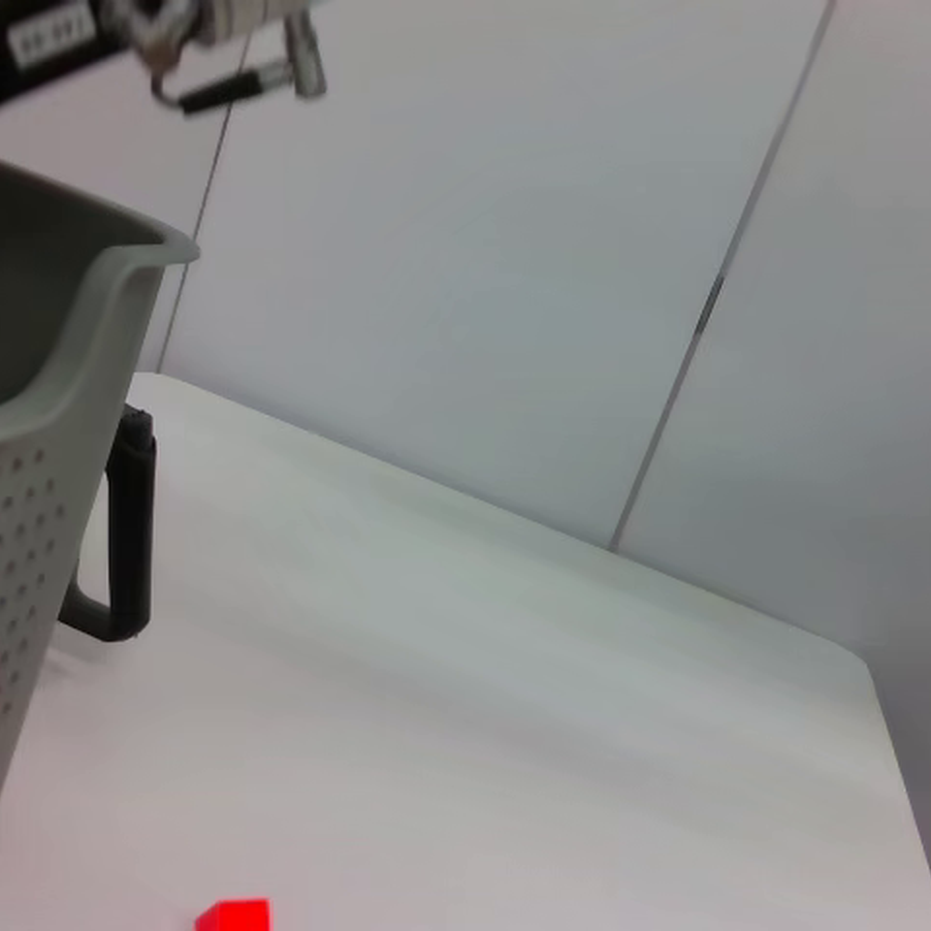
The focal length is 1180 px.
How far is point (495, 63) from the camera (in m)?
0.836
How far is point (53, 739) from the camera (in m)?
0.421
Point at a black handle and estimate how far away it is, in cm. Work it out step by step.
Pixel: (134, 450)
Edge pixels: (97, 639), (156, 448)
Span in the image = sqrt((156 - 97)^2 + (639 - 448)^2) = 200 px
Actual span: about 7.9 cm
Depth = focal length * actual span / span in the image = 1180 * 7.9 / 200 = 46.6 cm
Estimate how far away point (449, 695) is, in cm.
55.9
